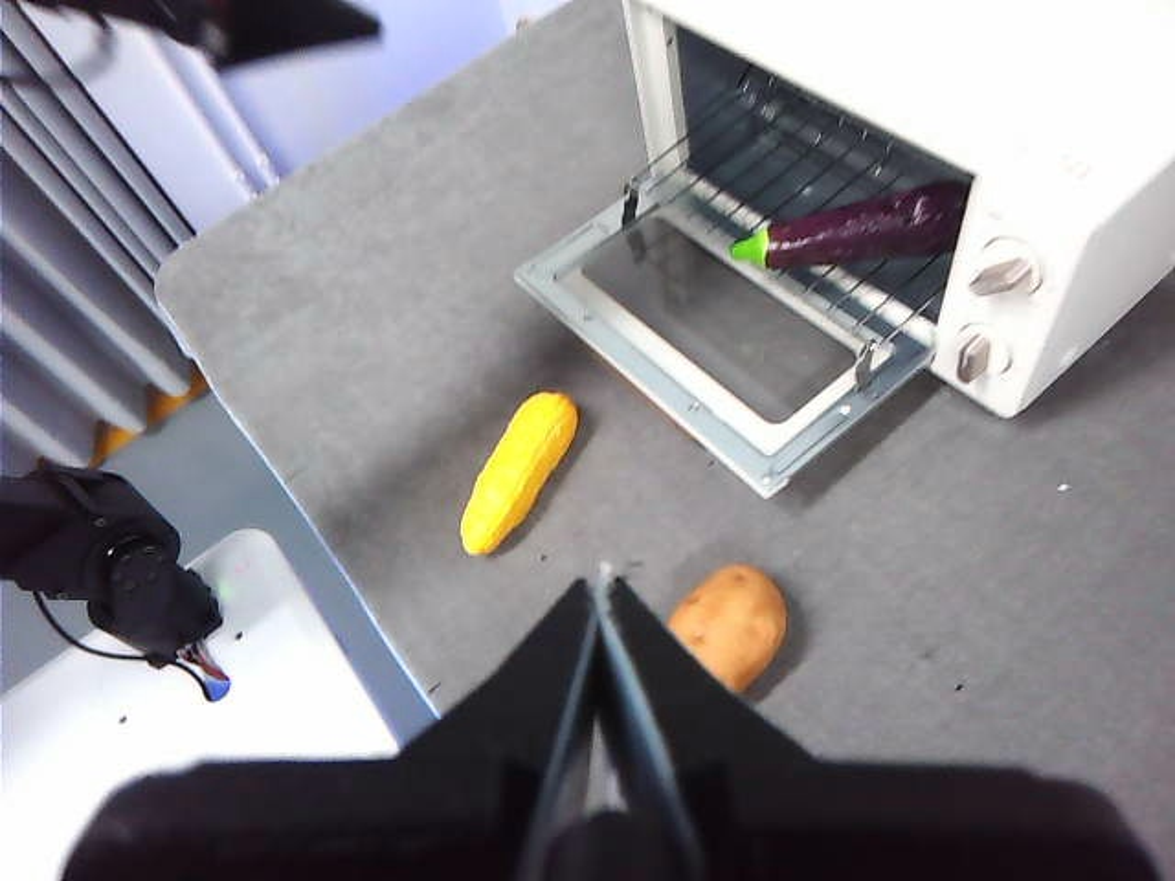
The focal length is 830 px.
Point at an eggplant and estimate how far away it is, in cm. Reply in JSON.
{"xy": [915, 221], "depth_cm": 53.2}
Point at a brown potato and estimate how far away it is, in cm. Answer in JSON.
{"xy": [731, 623], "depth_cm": 48.4}
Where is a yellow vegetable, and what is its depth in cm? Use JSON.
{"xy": [540, 432], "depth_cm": 59.6}
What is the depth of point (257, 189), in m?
1.504
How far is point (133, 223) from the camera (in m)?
1.405
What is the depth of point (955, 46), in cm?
48.4
